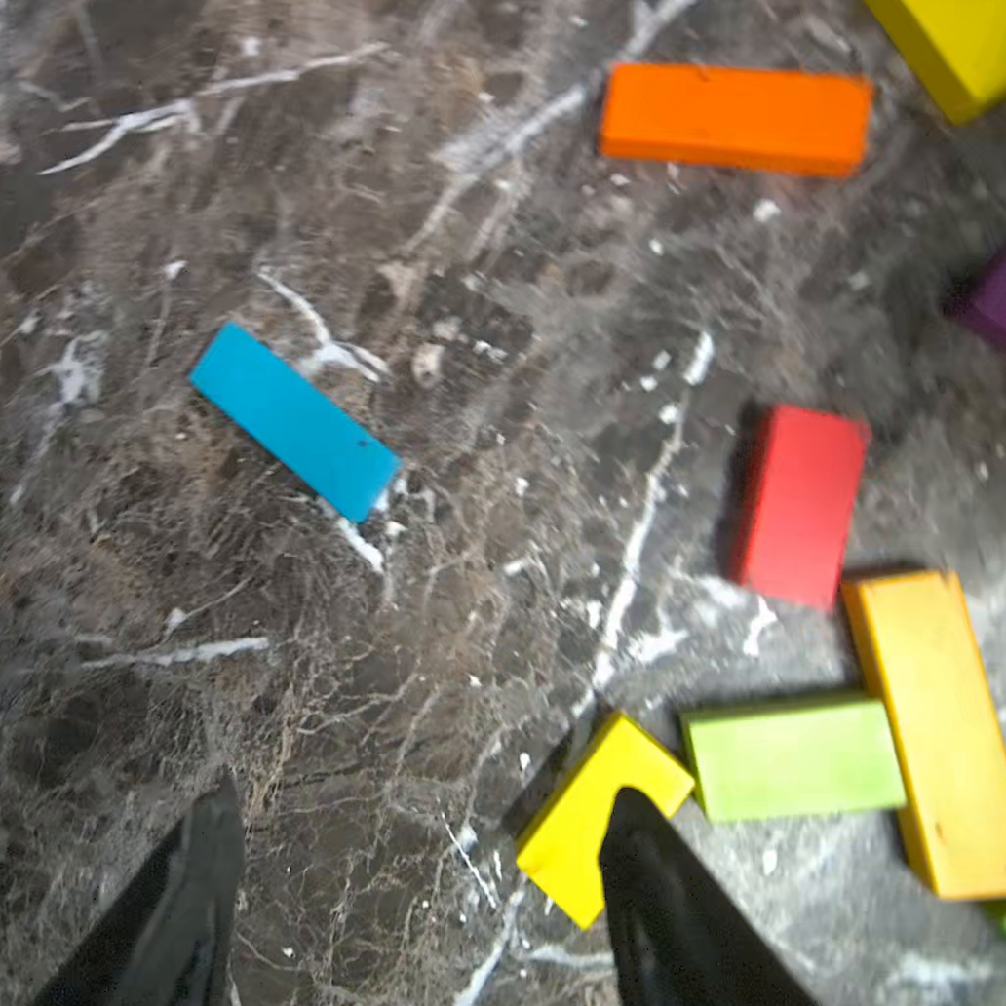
[INFO] longest side of the red block at (810, 460) (millimeters): 60
[INFO] the orange block at (765, 119) estimated length (millimeters): 90
